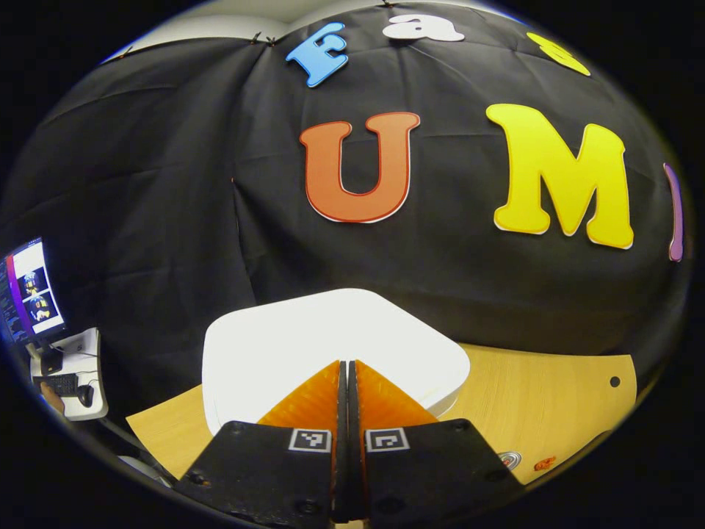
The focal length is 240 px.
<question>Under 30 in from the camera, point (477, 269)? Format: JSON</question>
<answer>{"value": true}</answer>
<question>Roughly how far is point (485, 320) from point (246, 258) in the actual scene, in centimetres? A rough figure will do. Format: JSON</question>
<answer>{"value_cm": 71}</answer>
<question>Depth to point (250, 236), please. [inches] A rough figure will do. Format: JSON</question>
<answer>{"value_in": 27}</answer>
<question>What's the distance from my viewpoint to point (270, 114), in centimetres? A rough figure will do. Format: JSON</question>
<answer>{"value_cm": 53}</answer>
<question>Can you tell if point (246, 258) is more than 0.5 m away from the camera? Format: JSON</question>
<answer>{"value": true}</answer>
